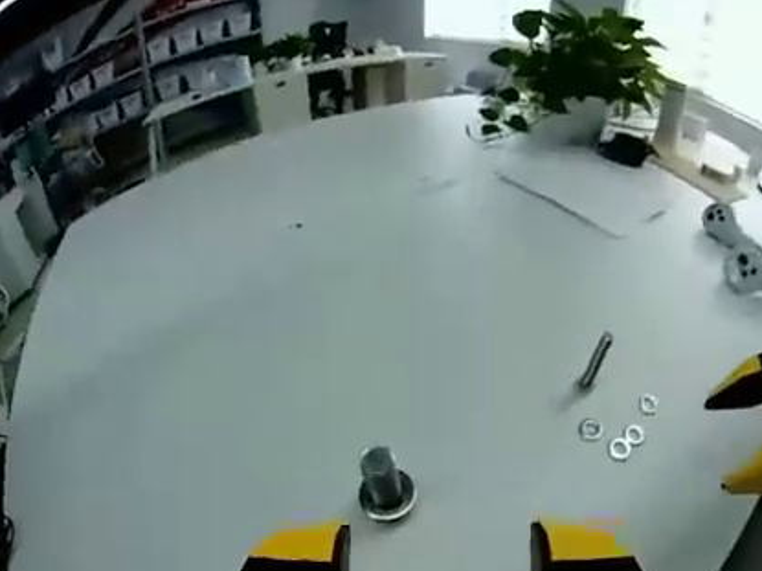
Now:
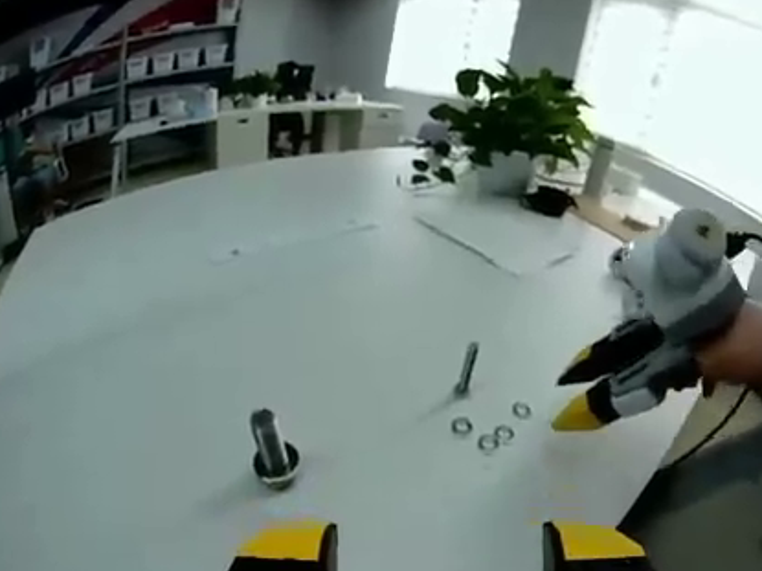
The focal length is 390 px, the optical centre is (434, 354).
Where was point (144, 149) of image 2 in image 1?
[179, 125]
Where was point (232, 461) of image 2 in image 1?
[329, 490]
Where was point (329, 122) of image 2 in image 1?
[371, 76]
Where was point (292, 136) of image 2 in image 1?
[334, 94]
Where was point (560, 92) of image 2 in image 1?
[629, 33]
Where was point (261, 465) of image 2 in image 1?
[368, 498]
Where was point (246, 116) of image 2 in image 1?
[283, 79]
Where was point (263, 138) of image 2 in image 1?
[304, 99]
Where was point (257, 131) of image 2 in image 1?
[297, 92]
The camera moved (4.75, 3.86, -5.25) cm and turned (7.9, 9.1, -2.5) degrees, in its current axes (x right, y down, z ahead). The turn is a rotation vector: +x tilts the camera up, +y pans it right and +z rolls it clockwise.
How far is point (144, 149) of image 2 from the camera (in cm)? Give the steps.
Same point in image 1: (179, 125)
Lens distortion: too large to triangulate
Estimated depth: about 321.0 cm
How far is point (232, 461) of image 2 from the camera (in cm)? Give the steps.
Same point in image 1: (329, 490)
Lens distortion: too large to triangulate
Estimated depth: about 27.5 cm
